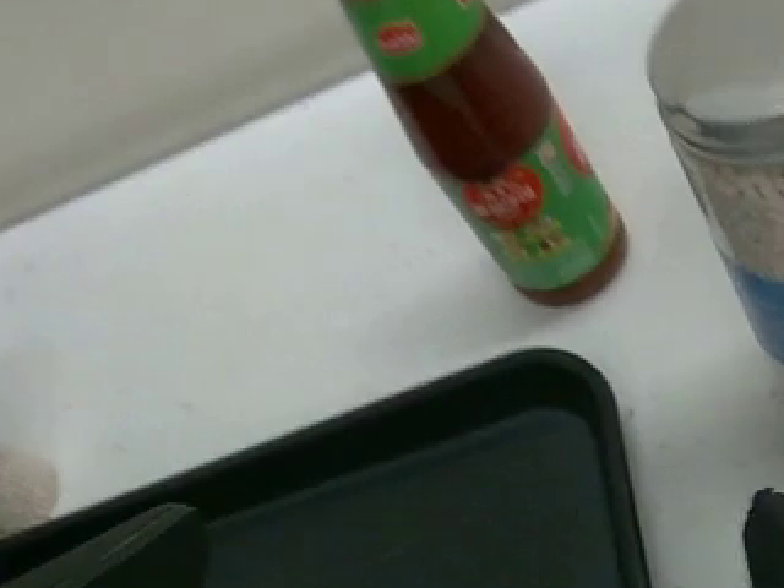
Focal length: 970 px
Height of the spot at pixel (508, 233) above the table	2 in
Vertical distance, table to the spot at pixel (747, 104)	6 in
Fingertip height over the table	7 in
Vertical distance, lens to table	12 in
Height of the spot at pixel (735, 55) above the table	6 in
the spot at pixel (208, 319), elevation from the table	0 in
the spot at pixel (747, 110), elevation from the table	6 in
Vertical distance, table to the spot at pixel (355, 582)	0 in
